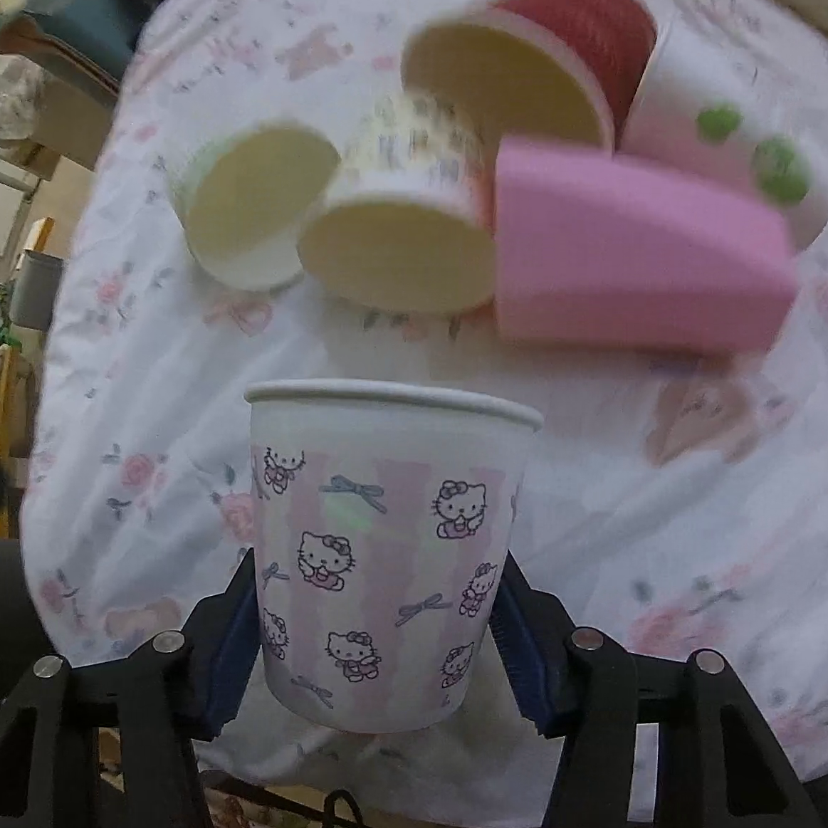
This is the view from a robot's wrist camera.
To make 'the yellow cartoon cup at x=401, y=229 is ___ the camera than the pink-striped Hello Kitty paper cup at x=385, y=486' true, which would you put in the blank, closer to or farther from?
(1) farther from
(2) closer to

1

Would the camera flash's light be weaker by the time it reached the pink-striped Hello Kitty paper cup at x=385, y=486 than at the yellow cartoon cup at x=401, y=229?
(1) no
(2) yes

1

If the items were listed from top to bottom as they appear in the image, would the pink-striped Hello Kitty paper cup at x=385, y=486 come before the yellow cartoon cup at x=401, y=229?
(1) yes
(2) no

2

